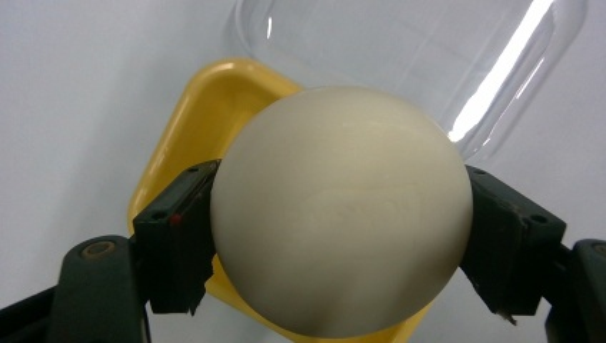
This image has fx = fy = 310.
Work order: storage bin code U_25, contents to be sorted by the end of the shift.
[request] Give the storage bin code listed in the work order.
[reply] U_25
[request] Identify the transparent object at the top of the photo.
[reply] It is a clear plastic container or tray.
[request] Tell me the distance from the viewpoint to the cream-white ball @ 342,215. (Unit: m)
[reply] 0.070 m.
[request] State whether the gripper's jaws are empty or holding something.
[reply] Holding something
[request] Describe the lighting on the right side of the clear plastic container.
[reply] Bright, with a strong glare streak
